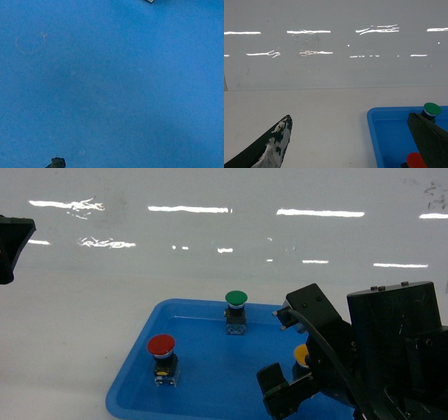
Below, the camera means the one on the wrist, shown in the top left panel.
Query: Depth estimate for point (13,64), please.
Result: Somewhere near 17.1 cm.
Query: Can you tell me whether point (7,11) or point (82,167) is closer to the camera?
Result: Point (82,167) is in front.
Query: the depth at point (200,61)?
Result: Depth: 17.5 cm.
